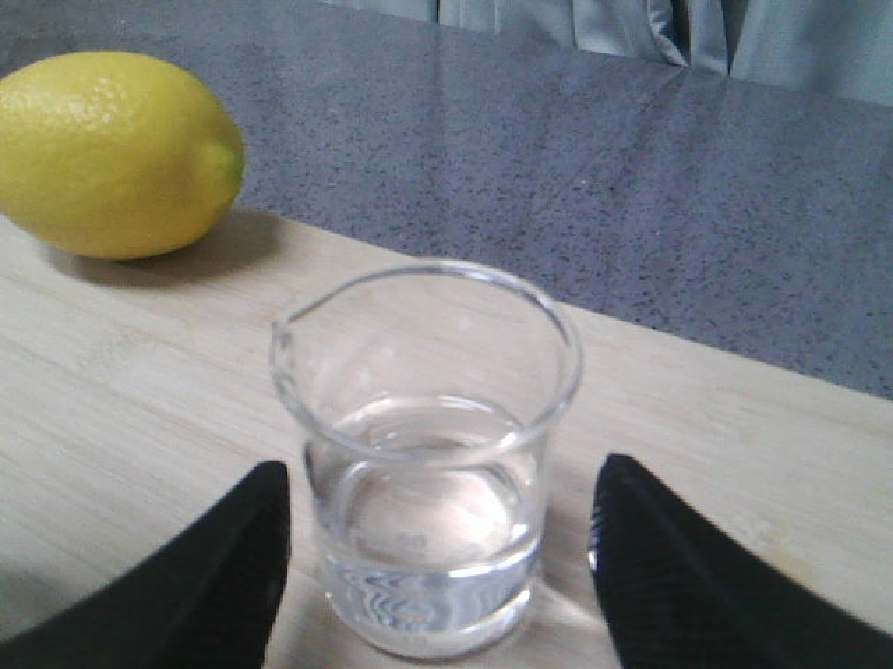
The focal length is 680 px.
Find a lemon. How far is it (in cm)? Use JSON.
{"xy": [122, 154], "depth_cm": 19.5}
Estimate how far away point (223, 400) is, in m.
0.183
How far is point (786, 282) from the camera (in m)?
0.265
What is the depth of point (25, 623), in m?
0.134
